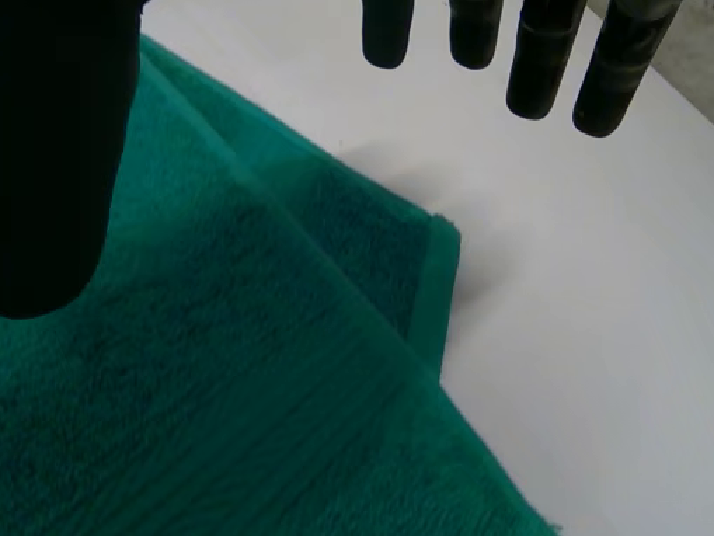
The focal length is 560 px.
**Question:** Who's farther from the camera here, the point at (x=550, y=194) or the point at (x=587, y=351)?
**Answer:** Ranking the point at (x=550, y=194) and the point at (x=587, y=351) by depth, the farther comes out as the point at (x=550, y=194).

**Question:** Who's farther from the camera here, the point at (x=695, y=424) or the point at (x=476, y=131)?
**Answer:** Ranking the point at (x=695, y=424) and the point at (x=476, y=131) by depth, the farther comes out as the point at (x=476, y=131).

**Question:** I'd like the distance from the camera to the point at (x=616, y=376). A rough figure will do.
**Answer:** In this image, the depth of the point at (x=616, y=376) is roughly 12 in.

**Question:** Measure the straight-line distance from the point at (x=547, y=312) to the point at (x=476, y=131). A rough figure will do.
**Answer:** Going straight from the point at (x=547, y=312) to the point at (x=476, y=131) covers 5 in.

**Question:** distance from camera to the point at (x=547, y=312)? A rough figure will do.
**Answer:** The range from the camera to the point at (x=547, y=312) is 12 in.

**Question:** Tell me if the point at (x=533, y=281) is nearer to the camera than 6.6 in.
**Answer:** no

